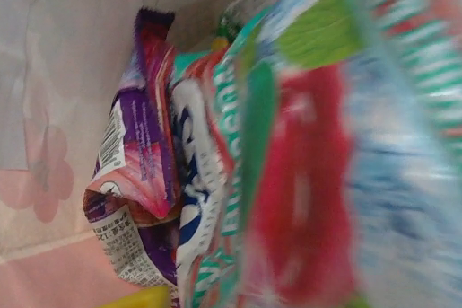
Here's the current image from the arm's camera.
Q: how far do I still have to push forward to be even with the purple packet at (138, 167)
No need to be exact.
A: I'd say 3 cm.
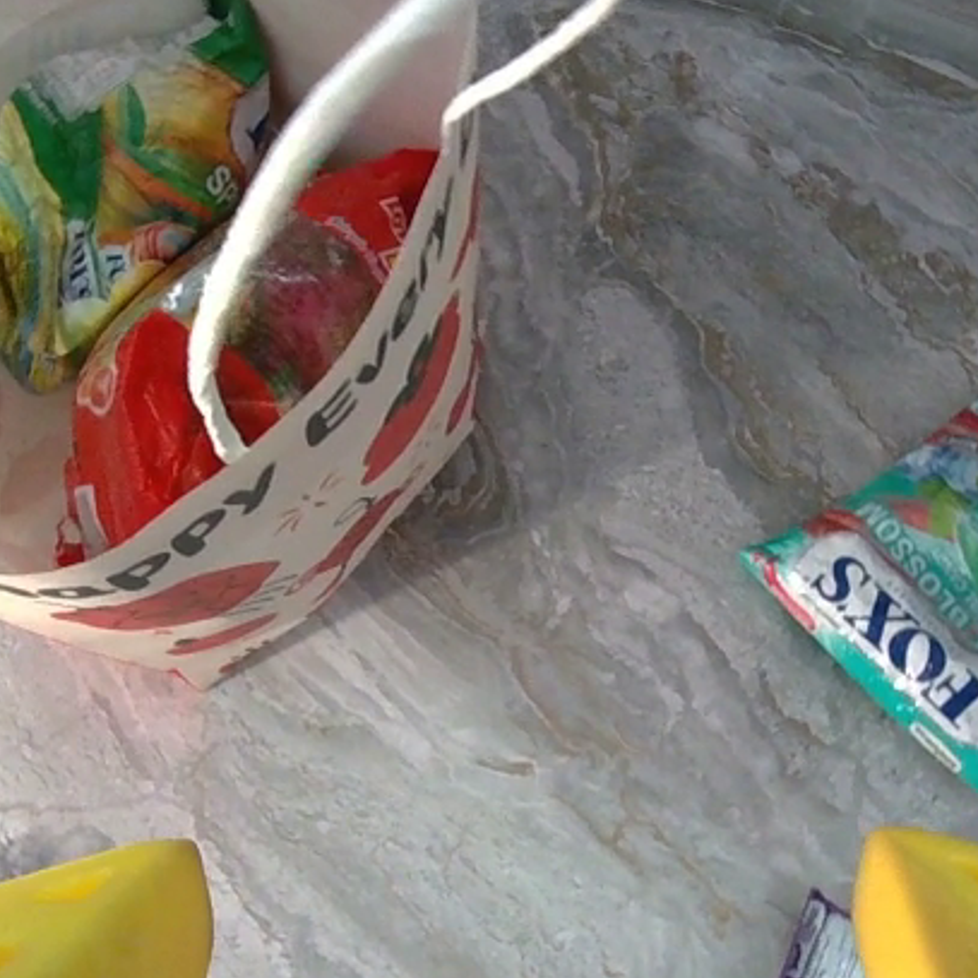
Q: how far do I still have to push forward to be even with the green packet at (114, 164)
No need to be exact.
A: I'd say 25 cm.
